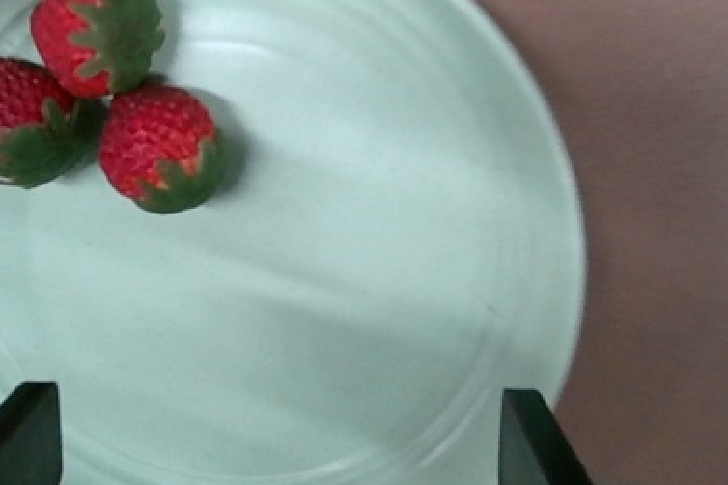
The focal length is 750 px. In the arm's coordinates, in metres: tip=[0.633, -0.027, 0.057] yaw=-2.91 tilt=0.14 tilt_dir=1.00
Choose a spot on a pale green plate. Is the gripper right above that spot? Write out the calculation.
Pale green plate: pixel (342, 256)
Where the gripper would land: (312, 323)
Gap right in the image ≈ 0.009 m
Gap up in the image ≈ 0.021 m
Image right, in the arm's axes = (cos(yaw), sin(yaw)) = (cos(-2.91), sin(-2.91)) = (-0.973, -0.230)
Image up, in the arm's axes = (-sin(yaw), cos(yaw)) = (0.230, -0.973)
Move = gap right × image right + gap up × image up = 0.009 × (-0.973, -0.230) + 0.021 × (0.230, -0.973) = (-0.004, -0.023) m
Goal = tip + move = (0.633, -0.027) + (-0.004, -0.023) = (0.629, -0.050) m
Distance to move = √((-0.004)² + (-0.023)²) = 0.023 m
Lined up (within 0.02 m)? 0.023 ≥ 0.02, so no
